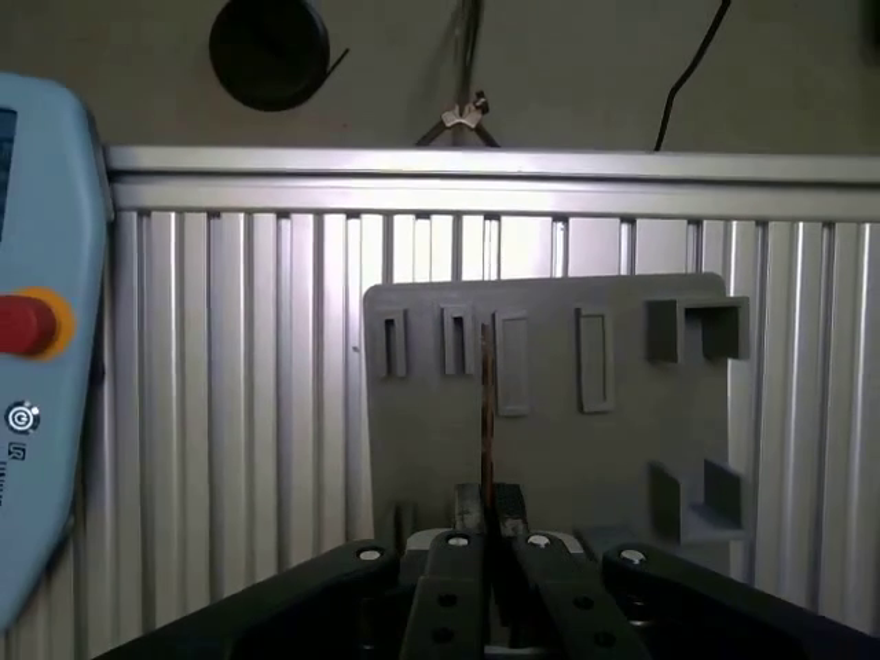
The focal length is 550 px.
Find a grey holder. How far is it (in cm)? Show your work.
Pixel: (679, 521)
Endpoints: (649, 504), (742, 499)
Span in the image = √((742 − 649)² + (504 − 499)²) = 93 px
Real span ≈ 4.9 cm
Depth = focal length × real span / span in the image = 550 × 4.9 / 93 = 29.0 cm
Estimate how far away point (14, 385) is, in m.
0.275
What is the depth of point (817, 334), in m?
0.318
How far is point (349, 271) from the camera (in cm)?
31.1
